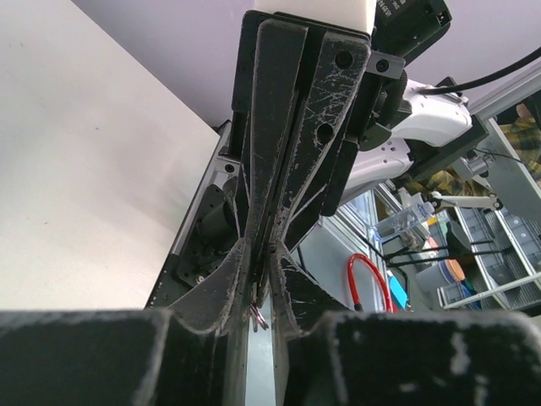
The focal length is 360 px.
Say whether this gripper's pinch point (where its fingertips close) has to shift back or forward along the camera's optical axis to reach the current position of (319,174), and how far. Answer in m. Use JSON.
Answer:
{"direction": "forward", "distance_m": 0.044}

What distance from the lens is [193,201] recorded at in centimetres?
57.0

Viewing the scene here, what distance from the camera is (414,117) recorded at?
0.372 m

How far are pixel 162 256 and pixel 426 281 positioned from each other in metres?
3.423

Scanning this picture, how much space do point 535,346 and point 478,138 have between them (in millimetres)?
497

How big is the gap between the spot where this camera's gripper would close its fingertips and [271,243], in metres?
0.007

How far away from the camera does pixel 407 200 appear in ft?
4.539

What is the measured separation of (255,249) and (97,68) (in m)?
0.533

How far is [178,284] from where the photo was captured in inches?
18.37

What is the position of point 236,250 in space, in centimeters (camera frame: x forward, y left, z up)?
(12.8, 1.2, -1.7)

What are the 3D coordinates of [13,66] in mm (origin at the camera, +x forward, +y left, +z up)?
(444, 322, 171)

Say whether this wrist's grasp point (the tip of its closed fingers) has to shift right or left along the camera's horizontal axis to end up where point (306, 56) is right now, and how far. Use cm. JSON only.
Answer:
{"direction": "right", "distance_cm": 2.1}

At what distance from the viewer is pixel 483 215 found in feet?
13.260

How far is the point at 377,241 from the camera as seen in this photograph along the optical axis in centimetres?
106.1

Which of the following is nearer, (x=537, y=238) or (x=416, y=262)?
(x=416, y=262)

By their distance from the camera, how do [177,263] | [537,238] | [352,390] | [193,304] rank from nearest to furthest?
1. [352,390]
2. [193,304]
3. [177,263]
4. [537,238]

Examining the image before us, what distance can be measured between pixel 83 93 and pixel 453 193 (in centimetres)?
134.4

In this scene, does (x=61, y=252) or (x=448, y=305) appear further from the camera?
(x=448, y=305)

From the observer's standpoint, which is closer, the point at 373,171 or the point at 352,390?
the point at 352,390

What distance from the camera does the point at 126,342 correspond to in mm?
32

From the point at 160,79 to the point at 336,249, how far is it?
52.8 centimetres

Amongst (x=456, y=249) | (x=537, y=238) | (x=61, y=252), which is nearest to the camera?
(x=61, y=252)

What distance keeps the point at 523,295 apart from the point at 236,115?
4177 mm

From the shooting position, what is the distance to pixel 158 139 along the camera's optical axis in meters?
0.583

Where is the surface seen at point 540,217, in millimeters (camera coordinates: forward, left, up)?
(971, -719, -40)

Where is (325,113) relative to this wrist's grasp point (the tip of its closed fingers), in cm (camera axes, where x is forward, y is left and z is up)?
(1.4, -2.9, 5.8)

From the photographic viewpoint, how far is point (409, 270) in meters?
3.390
